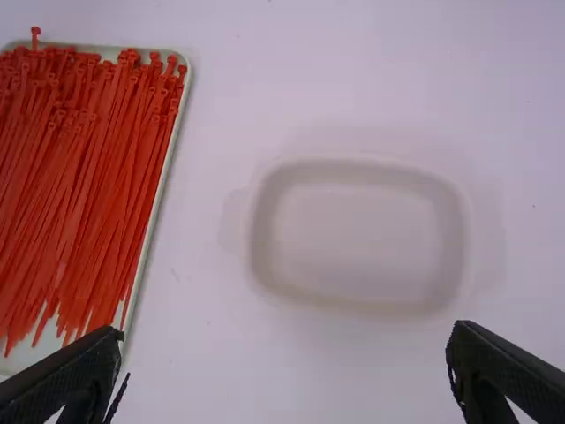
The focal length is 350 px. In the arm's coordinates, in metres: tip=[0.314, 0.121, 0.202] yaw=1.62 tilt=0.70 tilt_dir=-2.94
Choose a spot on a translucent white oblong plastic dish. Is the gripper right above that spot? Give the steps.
Translucent white oblong plastic dish: at (24, 355)
Where the gripper would land: (320, 313)
Error right in the image ≈ -0.300 m
Error up in the image ≈ -0.040 m
Image right, in the arm's axes = (cos(yaw), sin(yaw)) = (cos(1.62), sin(1.62)) = (-0.049, 0.999)
Image up, in the arm's axes = (-sin(yaw), cos(yaw)) = (-0.999, -0.049)
Move = error right * image right + error up * image up = -0.300 * (-0.049, 0.999) + (-0.040) * (-0.999, -0.049) = (0.055, -0.298) m
Target = tip + move = (0.314, 0.121) + (0.055, -0.298) = (0.369, -0.177) m
Distance to move = sqrt(0.055^2 + (-0.298)^2) = 0.303 m
Lined up (within 0.02 m)? 0.303 >= 0.02, so no
